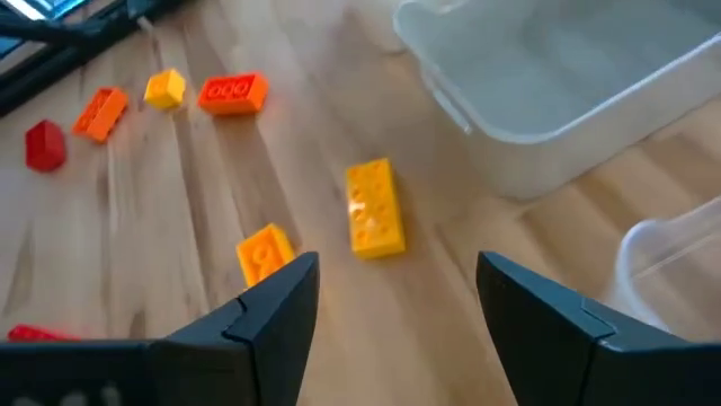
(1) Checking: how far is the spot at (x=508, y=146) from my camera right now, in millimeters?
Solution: ~175 mm
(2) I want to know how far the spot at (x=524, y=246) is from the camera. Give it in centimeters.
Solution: ~22.4 cm
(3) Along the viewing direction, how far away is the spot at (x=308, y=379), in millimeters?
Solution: ~229 mm
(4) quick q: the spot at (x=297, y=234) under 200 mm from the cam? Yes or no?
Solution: no
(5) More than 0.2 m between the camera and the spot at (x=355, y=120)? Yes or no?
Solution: yes
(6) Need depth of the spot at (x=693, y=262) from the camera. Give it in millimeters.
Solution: ~193 mm
